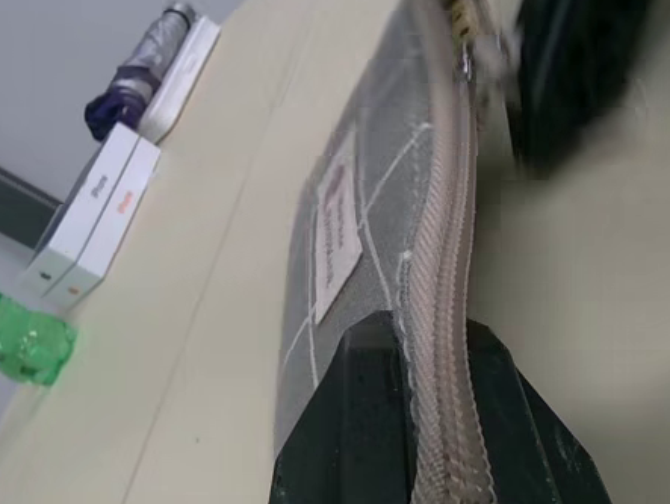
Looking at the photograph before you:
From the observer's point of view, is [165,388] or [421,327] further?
[165,388]

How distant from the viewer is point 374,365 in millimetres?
72

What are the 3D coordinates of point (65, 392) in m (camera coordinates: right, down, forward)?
(-0.203, 0.106, 0.450)

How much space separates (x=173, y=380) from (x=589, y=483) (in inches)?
10.43

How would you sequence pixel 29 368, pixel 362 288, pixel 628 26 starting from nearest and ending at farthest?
pixel 362 288 < pixel 628 26 < pixel 29 368

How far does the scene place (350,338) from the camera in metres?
0.078

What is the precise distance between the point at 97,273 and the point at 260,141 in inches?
9.41

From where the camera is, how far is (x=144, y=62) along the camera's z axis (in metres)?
0.683

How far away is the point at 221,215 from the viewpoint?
378 millimetres

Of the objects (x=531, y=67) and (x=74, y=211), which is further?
(x=74, y=211)

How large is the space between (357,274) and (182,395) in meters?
0.191

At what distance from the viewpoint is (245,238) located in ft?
1.063

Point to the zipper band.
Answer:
(454, 217)

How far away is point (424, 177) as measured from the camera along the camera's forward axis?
9.6cm

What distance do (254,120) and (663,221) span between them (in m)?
0.343

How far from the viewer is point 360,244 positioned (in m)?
0.121

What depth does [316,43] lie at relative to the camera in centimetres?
41.4

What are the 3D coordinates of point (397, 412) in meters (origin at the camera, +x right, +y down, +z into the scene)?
(0.007, 0.018, 0.066)
